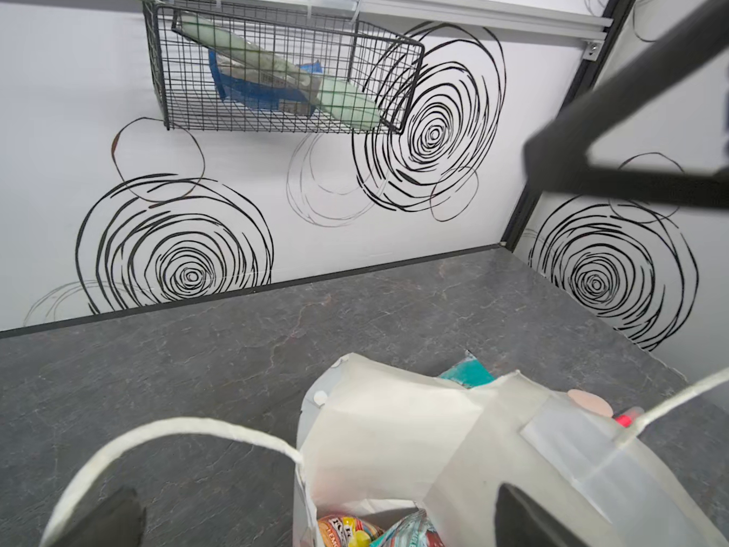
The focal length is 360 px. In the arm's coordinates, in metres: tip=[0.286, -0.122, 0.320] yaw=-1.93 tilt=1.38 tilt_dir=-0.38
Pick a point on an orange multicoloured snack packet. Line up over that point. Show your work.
Orange multicoloured snack packet: at (346, 533)
Going straight down, the gripper lands: below the image
Error right in the image ≈ 0.048 m
Error up in the image ≈ 0.080 m
Image right, in the arm's axes = (cos(yaw), sin(yaw)) = (cos(-1.93), sin(-1.93)) = (-0.352, -0.936)
Image up, in the arm's axes = (-sin(yaw), cos(yaw)) = (0.936, -0.352)
Move = error right × image right + error up × image up = 0.048 × (-0.352, -0.936) + 0.080 × (0.936, -0.352) = (0.058, -0.073) m
Target = tip + move = (0.286, -0.122) + (0.058, -0.073) = (0.344, -0.195) m
Length of the move = √(0.058² + (-0.073)²) = 0.093 m
Lined up already (within 0.02 m)? 0.093 ≥ 0.02, so no
